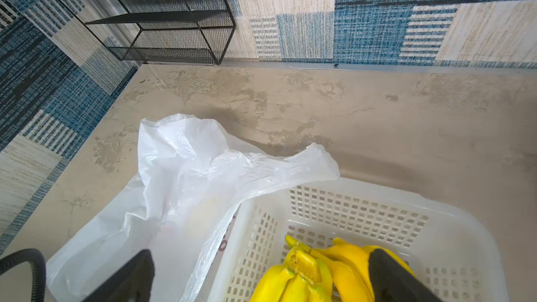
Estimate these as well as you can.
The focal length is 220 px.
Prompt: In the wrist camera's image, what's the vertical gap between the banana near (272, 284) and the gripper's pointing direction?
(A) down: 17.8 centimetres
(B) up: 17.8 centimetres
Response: (A)

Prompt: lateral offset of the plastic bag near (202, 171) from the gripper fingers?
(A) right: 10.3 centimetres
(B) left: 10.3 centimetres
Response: (B)

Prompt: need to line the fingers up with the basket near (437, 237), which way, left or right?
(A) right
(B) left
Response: (A)

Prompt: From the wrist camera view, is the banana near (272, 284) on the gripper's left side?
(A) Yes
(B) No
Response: (B)

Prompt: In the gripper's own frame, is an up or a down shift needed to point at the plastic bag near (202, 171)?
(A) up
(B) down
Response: (B)

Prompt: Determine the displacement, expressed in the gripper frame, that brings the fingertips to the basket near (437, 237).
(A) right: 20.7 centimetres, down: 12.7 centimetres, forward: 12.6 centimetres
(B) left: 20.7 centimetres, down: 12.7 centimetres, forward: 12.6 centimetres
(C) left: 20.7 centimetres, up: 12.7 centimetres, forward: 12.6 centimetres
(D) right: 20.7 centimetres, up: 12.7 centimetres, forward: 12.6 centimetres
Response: (A)

